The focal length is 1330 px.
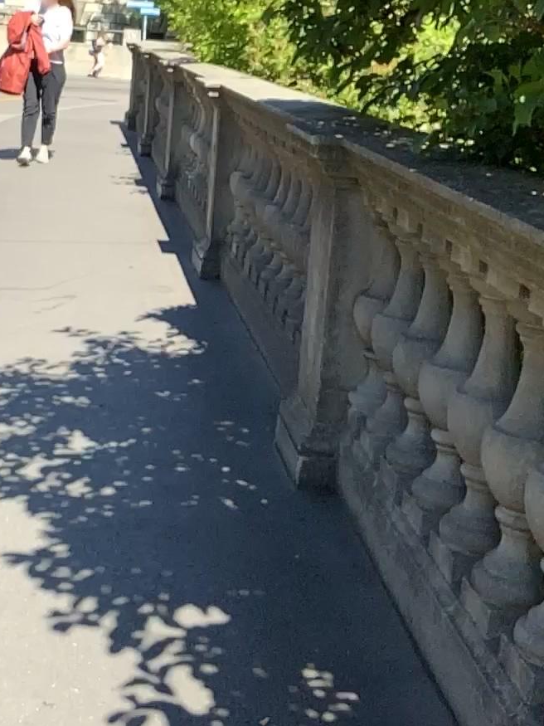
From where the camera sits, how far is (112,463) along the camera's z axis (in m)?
4.12

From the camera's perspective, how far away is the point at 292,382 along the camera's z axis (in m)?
4.91

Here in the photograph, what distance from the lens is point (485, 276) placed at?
2.75 m

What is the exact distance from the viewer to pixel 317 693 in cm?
281

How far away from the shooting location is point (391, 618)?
10.4ft

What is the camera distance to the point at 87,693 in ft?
9.02

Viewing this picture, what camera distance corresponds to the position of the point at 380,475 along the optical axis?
365 centimetres

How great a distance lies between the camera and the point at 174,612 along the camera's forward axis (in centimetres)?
313

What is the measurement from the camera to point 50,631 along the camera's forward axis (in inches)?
118
